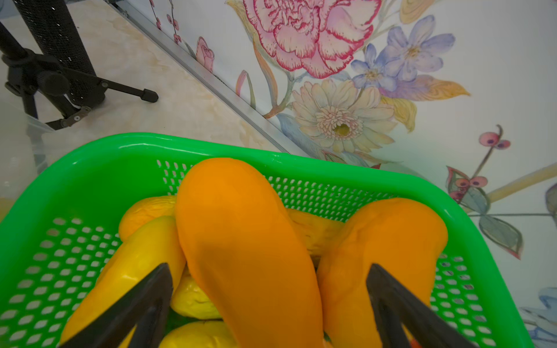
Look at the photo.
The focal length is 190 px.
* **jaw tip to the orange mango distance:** 3.5 centimeters
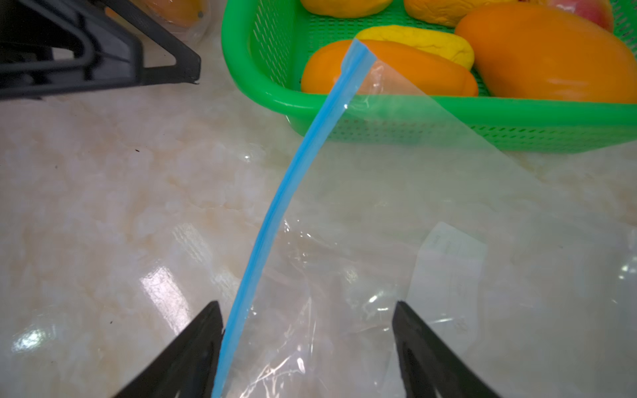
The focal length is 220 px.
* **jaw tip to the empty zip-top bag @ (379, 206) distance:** 13.4 centimeters
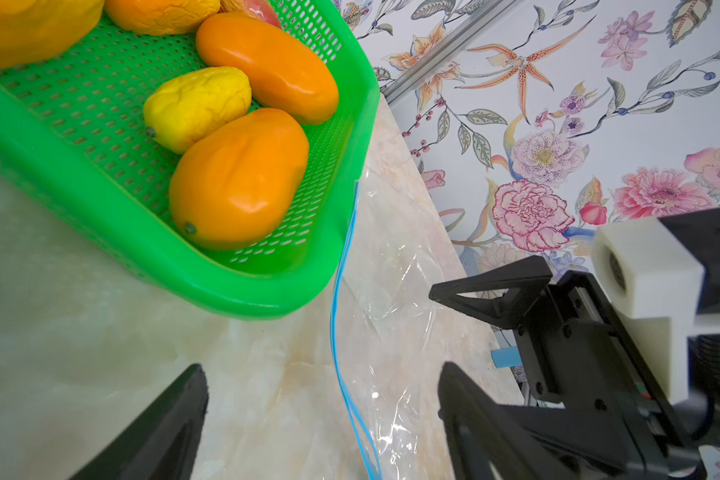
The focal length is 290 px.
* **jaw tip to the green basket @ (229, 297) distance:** 4.3 centimeters
